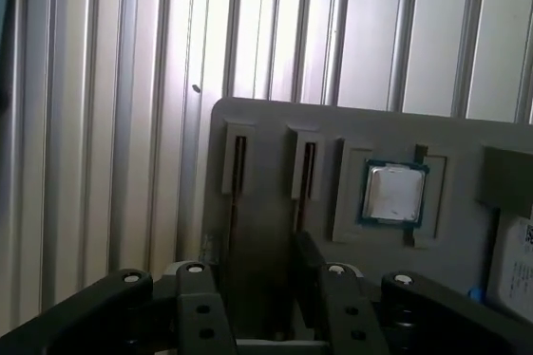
Could a parallel gripper set to 2 inches close around the square silver processor?
a) Yes
b) No
a
Tell me how far into the scene the square silver processor sits, measured from the camera.
a) 5.1 inches
b) 3.2 inches
c) 8.1 inches
d) 2.0 inches
c
